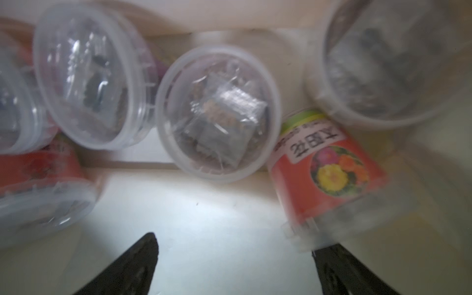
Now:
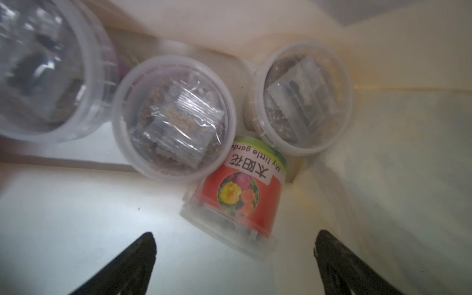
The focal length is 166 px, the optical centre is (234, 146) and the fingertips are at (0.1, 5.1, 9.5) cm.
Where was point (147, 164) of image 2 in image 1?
[189, 162]
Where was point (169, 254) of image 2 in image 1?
[228, 249]
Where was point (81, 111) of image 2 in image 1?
[131, 116]
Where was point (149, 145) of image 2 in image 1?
[190, 143]
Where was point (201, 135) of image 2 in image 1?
[241, 131]
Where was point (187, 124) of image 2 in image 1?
[227, 120]
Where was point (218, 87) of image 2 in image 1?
[258, 73]
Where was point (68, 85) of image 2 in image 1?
[121, 96]
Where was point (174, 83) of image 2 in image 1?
[212, 75]
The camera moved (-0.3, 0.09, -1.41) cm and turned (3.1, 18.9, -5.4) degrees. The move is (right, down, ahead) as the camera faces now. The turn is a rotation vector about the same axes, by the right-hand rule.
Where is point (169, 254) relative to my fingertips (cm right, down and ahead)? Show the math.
Same point in image 1: (228, 249)
Lens distortion: small, but non-square pixels can throw off triangulation
Depth by eye ≈ 14.8 cm
Right of the camera ≈ -5.9 cm
Down from the camera ≈ 9.0 cm
From the fingertips = (right, down, depth) - fingertips = (-5.9, 9.0, 14.8) - (0.1, 5.1, 9.5) = (-6.0, 3.9, 5.3) cm
If I closed now, would that point be between the fingertips? no
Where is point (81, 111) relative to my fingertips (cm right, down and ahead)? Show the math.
Same point in image 1: (131, 116)
Lens distortion: small
Corrected for the turn = (131, 116) rotated by (-3.1, -18.9, 5.4) degrees = (38, 101)
Shift in x = 38 - 81 = -43 px
Pixels from centre = 38 - 234 = -196 px
Depth = (focal length × move right - pixels from centre × move ahead) / shift = (166 × (-0.3) - (-196) × (-1.41)) / (-43) = (-49.8 - 276.36) / (-43) = -326.16 / (-43) = 7.6 cm
Right of the camera = (x - centre x) × depth / focal length = (81 - 234) × 7.6 / 166 = -7.0 cm
Down from the camera = (y - centre y) × depth / focal length = (111 - 146) × 7.6 / 166 = -1.6 cm
From the fingertips = (right, down, depth) - fingertips = (-7.0, -1.6, 7.6) - (0.1, 5.1, 9.5) = (-7.1, -6.7, -1.9) cm
If I closed now, would that point be between the fingertips? no
